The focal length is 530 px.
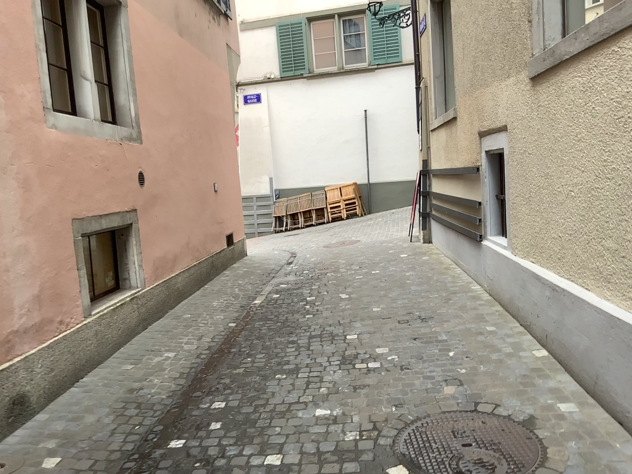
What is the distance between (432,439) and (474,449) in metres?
0.22

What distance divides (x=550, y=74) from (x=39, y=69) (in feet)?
11.4

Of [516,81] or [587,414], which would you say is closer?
[587,414]

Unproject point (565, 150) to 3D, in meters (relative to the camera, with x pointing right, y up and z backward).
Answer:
(1.61, 0.55, -3.31)

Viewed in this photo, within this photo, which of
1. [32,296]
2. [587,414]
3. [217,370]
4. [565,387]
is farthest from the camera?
[217,370]

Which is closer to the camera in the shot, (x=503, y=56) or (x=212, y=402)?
(x=212, y=402)

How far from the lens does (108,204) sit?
450cm

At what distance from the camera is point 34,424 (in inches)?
128

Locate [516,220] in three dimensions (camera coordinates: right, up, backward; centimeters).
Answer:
(170, 15, -436)

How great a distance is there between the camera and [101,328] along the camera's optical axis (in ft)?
14.2

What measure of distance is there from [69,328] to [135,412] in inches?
34.9

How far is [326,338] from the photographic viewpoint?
15.1 feet

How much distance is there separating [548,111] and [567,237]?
88 cm

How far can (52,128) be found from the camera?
3803 millimetres

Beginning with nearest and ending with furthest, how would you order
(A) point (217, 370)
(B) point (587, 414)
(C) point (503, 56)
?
1. (B) point (587, 414)
2. (A) point (217, 370)
3. (C) point (503, 56)

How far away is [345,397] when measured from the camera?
3.37 m

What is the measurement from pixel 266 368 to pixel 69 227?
181cm

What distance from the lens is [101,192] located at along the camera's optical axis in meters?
4.40

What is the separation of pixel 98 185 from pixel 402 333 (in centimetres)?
285

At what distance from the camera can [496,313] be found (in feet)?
15.5

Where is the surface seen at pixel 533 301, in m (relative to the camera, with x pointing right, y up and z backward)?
(1.67, -0.48, -3.93)

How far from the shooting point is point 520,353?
3754 mm
